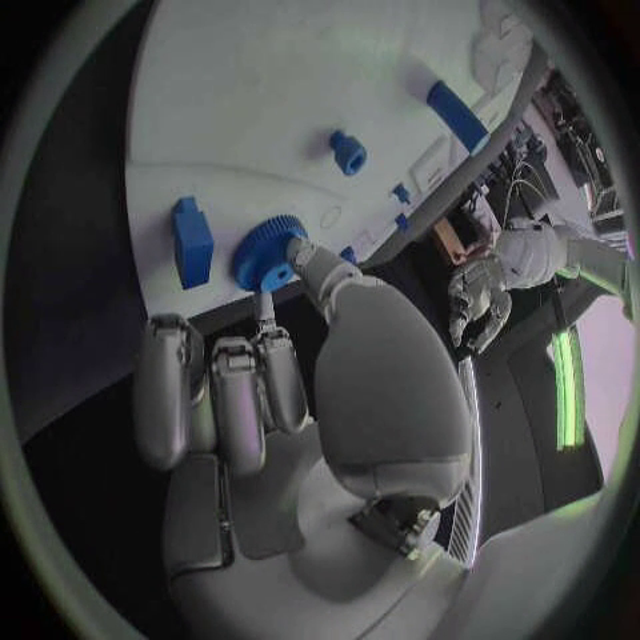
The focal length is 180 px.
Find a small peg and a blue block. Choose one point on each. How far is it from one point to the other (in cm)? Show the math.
Small peg: at (348, 152), depth ≈ 6.2 cm
Blue block: at (192, 242), depth ≈ 5.4 cm
Gap across the image ≈ 6.8 cm
Depth gap = 6.2 − 5.4 = 0.8 cm
Total distance = √(gap across the image² + depth gap²) = √(6.8² + 0.8²) = 6.8 cm
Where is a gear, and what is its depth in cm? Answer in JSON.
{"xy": [271, 255], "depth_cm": 11.6}
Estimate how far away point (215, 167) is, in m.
0.06
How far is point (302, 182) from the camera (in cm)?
9.8
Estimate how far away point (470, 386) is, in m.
2.06
